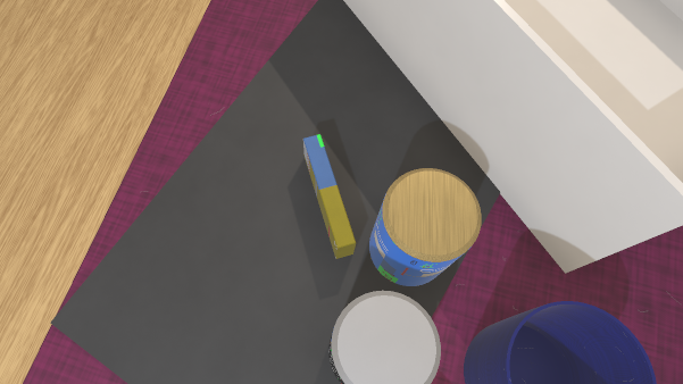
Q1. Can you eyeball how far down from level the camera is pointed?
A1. ~69 degrees

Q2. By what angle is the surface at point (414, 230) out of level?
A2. ~0 degrees

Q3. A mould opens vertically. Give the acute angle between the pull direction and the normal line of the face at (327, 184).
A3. ~0 degrees

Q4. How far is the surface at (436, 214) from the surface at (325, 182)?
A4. ~11.8 cm

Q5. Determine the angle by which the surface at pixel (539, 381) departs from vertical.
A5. ~90 degrees

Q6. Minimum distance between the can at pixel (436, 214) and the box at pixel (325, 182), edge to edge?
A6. ~1.5 cm

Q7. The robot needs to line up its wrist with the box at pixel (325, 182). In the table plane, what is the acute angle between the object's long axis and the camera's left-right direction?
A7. ~73 degrees

